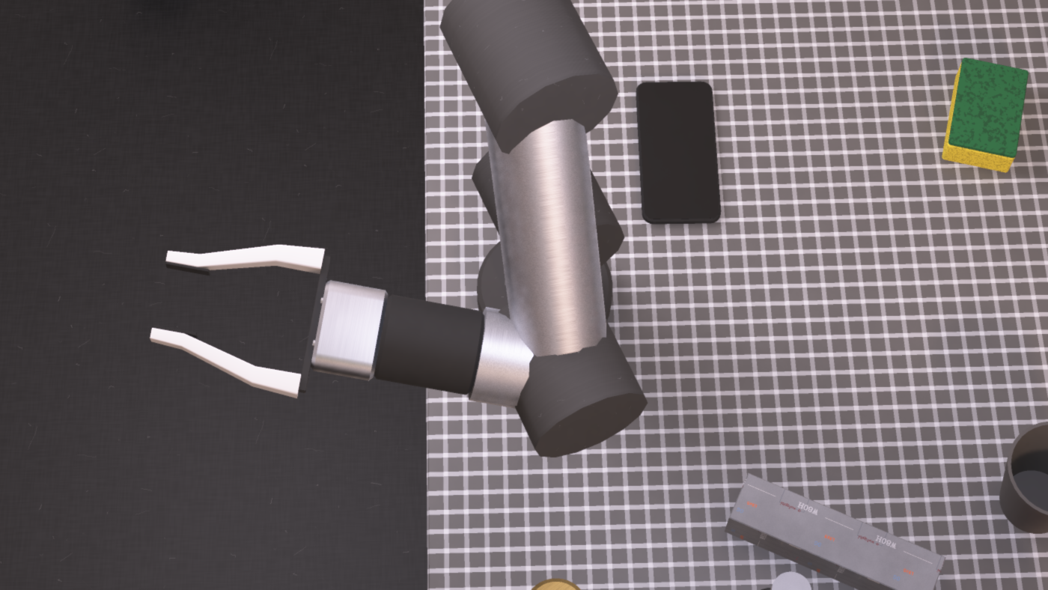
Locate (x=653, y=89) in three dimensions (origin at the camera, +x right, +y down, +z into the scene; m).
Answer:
(0.129, -0.206, 1.816)

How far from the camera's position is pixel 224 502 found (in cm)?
235.7

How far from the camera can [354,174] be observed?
8.421ft

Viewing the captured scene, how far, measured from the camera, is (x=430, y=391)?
168.4 cm

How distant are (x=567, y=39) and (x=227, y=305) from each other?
4.201 ft

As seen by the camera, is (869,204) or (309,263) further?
(869,204)

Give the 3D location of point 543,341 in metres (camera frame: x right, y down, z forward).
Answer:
(0.015, 0.036, 1.388)

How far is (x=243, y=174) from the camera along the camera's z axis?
256.6cm

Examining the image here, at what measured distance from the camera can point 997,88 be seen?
5.860 feet

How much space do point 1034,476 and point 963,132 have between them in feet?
1.132

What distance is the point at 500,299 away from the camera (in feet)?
5.530

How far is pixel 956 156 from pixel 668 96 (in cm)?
28.8

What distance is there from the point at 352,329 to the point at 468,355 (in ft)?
0.303

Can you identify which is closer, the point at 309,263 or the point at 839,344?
the point at 309,263

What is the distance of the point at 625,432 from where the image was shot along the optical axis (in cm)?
166.7

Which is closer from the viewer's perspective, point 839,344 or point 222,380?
point 839,344

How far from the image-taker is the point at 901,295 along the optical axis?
1.728 meters

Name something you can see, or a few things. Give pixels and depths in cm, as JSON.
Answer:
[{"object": "phone", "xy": [677, 153], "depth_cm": 178.4}, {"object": "sponge", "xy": [985, 114], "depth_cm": 177.3}]
